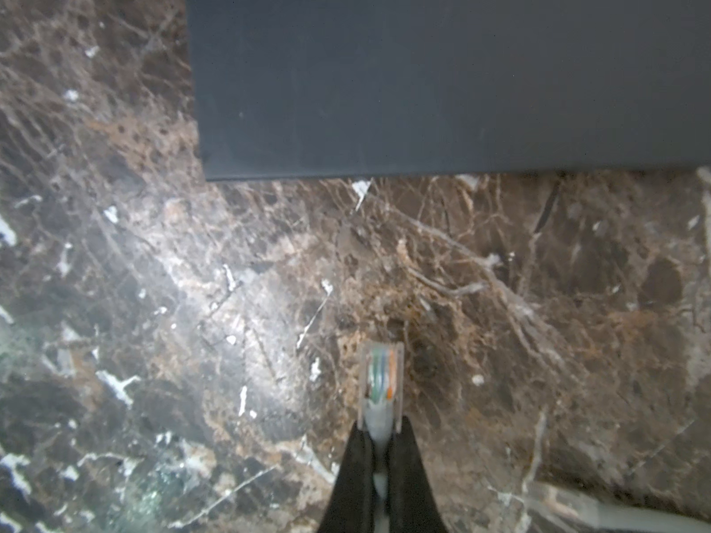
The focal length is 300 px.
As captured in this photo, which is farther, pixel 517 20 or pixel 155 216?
pixel 155 216

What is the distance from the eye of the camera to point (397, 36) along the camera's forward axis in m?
0.07

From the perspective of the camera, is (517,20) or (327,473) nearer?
(517,20)

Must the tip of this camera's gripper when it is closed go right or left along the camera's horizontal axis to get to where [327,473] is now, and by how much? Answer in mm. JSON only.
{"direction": "left", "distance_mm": 17}

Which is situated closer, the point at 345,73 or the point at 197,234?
the point at 345,73

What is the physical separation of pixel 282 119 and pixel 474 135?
0.04m

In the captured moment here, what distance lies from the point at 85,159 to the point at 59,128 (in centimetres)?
1.1

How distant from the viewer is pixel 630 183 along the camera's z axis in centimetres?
9.0

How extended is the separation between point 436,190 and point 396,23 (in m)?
0.04

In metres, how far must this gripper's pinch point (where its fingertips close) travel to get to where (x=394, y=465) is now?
0.02

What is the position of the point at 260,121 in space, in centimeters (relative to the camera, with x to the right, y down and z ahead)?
(-2.1, -3.1, 7.0)

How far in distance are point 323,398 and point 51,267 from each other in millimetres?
96

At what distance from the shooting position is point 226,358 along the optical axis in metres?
0.11

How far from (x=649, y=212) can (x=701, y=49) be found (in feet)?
0.15

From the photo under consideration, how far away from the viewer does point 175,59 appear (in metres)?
0.09

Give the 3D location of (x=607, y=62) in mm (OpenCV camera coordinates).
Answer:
(58, -44, 63)

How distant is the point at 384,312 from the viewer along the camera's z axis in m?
0.10

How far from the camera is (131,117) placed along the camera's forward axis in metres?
0.10

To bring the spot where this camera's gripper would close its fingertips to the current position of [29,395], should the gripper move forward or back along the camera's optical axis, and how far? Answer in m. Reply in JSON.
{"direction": "forward", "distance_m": 0.017}

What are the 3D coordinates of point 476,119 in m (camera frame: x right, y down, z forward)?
(0.028, -0.032, 0.067)

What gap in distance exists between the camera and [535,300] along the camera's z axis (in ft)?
0.32

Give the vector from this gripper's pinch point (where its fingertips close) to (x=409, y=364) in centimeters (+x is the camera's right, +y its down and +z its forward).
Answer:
(1.2, -1.8, 0.8)

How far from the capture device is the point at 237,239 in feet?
0.33

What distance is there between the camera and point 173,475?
0.372ft

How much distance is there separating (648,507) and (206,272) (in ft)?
0.60
